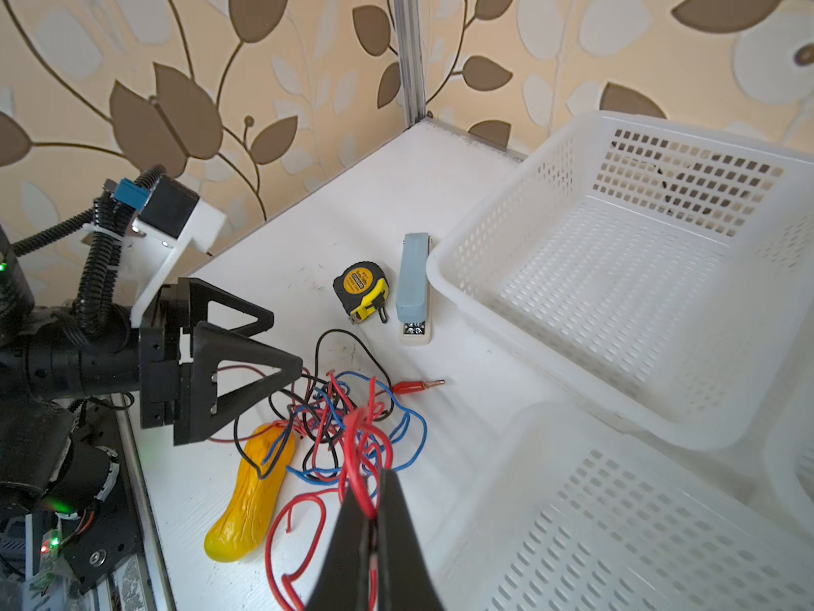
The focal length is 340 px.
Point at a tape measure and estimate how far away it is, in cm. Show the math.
Position in the image: (361, 285)
Endpoints: (360, 262), (362, 320)
Size in the image = √((362 - 360)² + (320 - 262)²) = 58 px
True size ≈ 7.6 cm
Depth = focal length × true size / size in the image = 340 × 7.6 / 58 = 44.6 cm
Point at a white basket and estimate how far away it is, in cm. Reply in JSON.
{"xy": [639, 264], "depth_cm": 42.2}
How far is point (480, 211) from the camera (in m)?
0.389
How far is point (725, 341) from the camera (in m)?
0.328
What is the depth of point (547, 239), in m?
0.472
